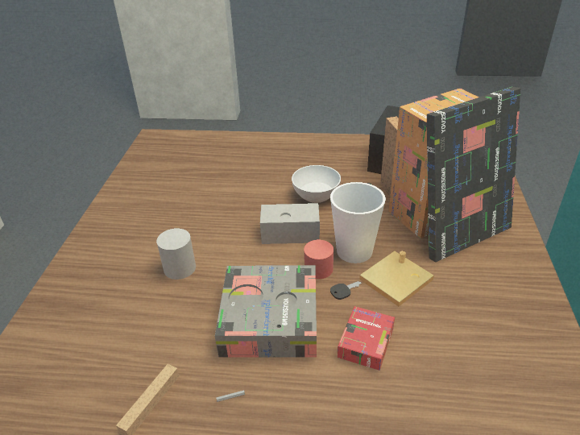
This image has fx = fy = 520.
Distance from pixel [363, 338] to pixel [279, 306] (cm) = 10.8
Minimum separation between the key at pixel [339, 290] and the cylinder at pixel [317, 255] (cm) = 2.1
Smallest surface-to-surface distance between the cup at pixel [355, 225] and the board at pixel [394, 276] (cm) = 1.8
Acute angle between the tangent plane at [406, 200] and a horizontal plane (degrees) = 90
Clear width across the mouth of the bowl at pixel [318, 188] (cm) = 7.9
